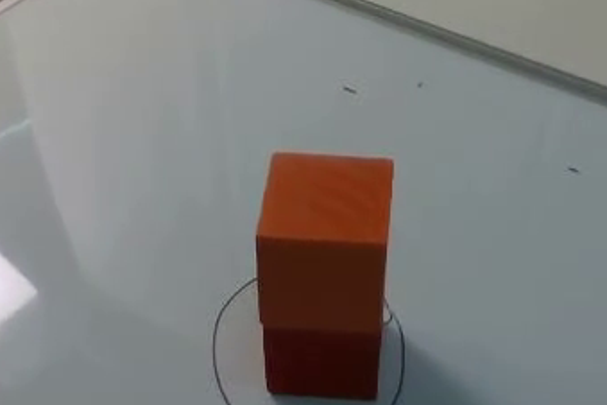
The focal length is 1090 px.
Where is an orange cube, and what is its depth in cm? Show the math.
Position in the image: (326, 244)
Endpoints: (316, 328), (328, 156)
Span in the image = √((328 - 316)² + (328 - 156)²) = 172 px
Real span ≈ 6.7 cm
Depth = focal length × real span / span in the image = 1090 × 6.7 / 172 = 42.5 cm
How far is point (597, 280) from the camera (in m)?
0.52
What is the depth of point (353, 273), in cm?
40.7
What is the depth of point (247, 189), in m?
0.57
